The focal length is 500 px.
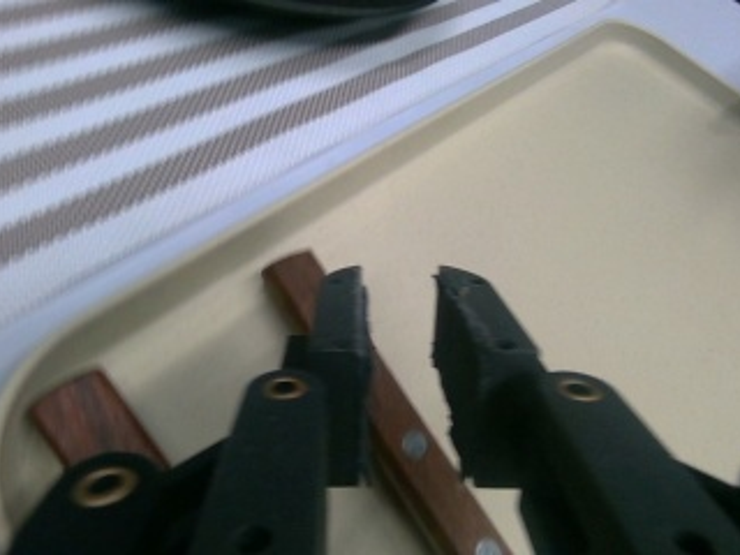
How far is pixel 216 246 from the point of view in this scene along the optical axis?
133 millimetres

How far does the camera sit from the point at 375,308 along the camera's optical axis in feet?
0.497

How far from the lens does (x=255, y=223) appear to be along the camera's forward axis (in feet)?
0.462

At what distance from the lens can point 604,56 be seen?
29.6 cm

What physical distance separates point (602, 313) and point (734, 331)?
61 millimetres

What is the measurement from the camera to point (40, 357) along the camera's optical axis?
0.104 meters

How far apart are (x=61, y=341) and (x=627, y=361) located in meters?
0.168

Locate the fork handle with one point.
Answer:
(375,401)

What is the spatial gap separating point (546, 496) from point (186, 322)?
97mm

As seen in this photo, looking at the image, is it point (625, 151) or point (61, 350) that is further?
point (625, 151)

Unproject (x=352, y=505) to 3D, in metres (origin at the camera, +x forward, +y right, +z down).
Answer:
(0.120, -0.004, 0.055)

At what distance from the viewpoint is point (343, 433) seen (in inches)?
3.09

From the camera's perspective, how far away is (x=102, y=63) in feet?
0.579

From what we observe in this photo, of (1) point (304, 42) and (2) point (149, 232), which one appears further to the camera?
(1) point (304, 42)

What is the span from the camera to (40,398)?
0.102 meters

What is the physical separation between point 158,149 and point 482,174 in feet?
0.395

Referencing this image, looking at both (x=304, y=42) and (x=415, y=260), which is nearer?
(x=415, y=260)

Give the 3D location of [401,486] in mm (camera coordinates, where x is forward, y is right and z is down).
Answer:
(117, 7, 49)
